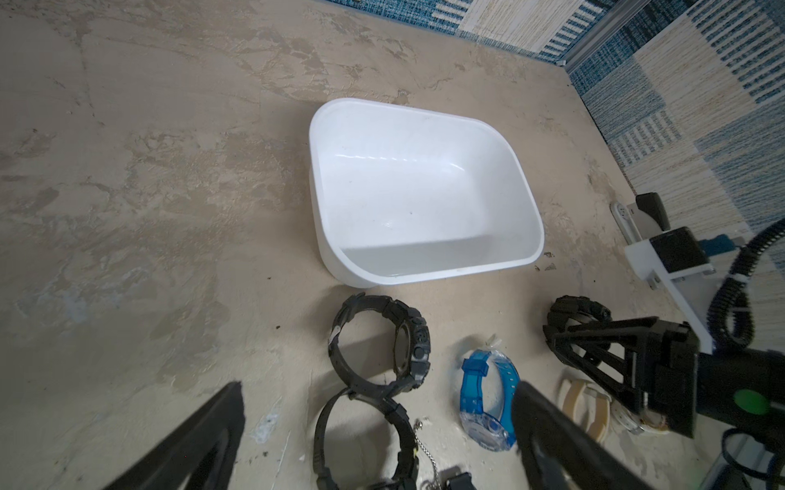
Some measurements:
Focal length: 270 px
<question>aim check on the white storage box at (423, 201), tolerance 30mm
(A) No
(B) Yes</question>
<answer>A</answer>
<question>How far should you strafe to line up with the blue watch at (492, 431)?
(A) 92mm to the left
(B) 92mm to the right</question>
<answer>B</answer>
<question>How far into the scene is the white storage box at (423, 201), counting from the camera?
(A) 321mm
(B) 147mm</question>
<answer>A</answer>
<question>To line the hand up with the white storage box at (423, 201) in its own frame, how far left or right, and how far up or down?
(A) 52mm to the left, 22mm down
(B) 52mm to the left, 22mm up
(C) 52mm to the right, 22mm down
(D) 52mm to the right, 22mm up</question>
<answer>C</answer>
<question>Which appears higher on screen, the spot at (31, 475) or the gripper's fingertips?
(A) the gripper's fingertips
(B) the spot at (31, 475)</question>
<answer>A</answer>
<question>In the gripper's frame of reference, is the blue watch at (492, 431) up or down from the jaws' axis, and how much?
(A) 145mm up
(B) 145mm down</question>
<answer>B</answer>
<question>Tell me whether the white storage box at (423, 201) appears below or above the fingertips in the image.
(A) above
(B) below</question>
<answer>A</answer>
